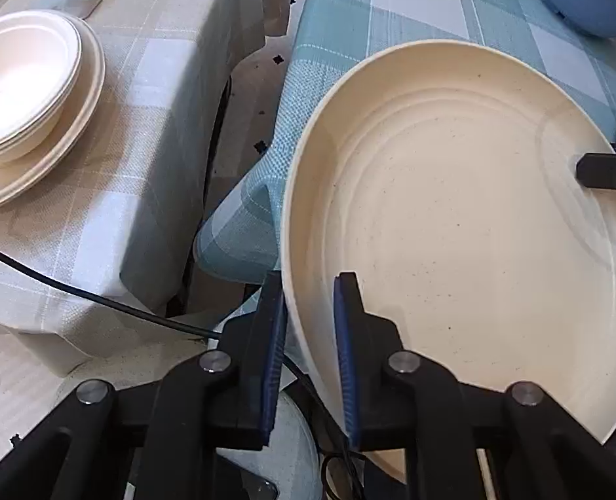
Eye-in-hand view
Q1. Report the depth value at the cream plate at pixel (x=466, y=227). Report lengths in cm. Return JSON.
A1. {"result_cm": 19.3}

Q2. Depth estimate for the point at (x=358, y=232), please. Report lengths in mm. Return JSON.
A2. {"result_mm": 176}

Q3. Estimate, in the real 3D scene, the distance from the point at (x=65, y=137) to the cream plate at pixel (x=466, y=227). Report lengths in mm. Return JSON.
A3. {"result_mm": 265}

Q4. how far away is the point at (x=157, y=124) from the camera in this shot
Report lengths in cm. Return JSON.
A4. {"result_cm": 32.1}

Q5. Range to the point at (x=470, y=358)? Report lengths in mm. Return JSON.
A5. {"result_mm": 170}

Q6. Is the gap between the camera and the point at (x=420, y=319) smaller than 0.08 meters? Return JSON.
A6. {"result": false}

